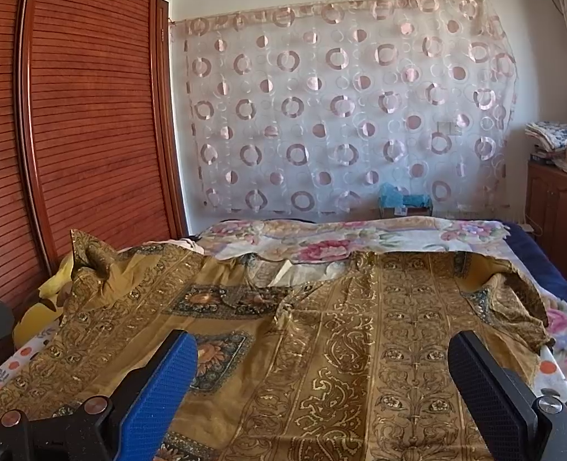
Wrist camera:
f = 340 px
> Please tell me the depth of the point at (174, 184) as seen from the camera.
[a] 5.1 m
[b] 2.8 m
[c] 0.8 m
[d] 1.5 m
[d] 1.5 m
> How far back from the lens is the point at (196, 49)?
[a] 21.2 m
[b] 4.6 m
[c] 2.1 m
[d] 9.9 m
[c] 2.1 m
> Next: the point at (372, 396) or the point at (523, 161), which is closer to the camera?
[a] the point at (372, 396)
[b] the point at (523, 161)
[a] the point at (372, 396)
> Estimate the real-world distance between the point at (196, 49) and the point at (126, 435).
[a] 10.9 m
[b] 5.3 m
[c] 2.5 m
[c] 2.5 m
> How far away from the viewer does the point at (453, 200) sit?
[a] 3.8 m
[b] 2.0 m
[b] 2.0 m
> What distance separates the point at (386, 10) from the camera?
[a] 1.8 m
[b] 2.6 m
[a] 1.8 m
